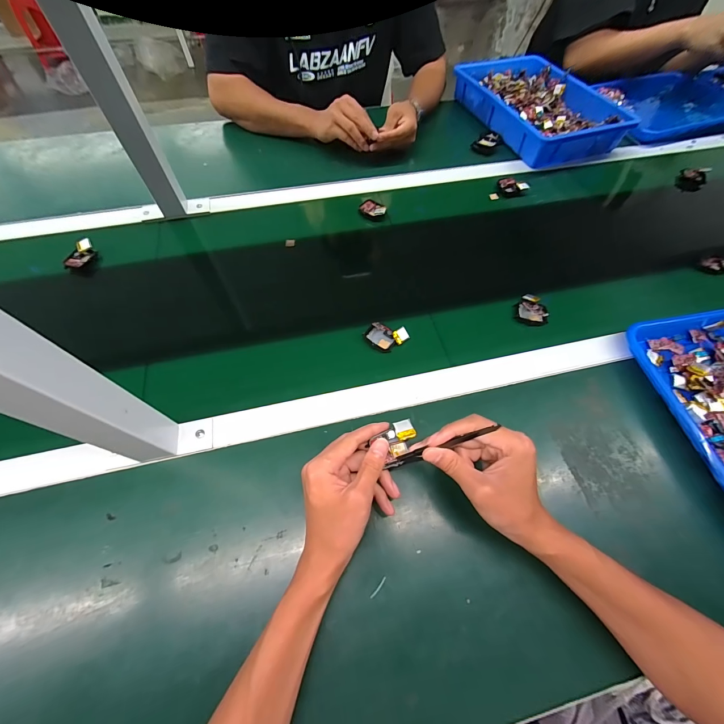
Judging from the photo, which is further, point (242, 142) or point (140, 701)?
point (242, 142)

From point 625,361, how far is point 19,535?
2.471 feet

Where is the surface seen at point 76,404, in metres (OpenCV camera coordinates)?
(-0.217, 0.033, 0.243)

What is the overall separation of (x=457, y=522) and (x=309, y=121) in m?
0.765

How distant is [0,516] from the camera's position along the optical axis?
0.339 m

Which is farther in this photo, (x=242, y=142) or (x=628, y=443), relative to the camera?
(x=242, y=142)

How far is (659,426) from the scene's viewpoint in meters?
0.416

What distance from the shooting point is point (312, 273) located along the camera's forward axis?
2.900 ft

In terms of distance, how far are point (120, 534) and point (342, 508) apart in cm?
24.8

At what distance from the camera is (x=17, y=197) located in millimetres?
615

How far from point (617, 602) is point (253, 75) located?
104.2cm

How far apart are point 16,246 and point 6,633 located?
494mm

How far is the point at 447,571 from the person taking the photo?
326mm

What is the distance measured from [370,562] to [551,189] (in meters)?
0.718

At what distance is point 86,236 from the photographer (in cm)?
52.2

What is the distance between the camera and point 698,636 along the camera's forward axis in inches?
10.25

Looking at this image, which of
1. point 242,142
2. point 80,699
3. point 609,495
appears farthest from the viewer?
point 242,142

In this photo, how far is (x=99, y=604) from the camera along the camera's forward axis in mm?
306

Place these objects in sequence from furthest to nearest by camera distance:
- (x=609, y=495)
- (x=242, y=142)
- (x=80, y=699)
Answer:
(x=242, y=142) → (x=609, y=495) → (x=80, y=699)

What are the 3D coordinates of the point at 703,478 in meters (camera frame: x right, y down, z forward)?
(0.403, 0.137, 0.377)

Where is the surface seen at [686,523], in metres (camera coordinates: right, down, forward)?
(0.363, 0.181, 0.358)

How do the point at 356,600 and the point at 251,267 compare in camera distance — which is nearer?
the point at 356,600

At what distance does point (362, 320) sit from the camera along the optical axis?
945mm
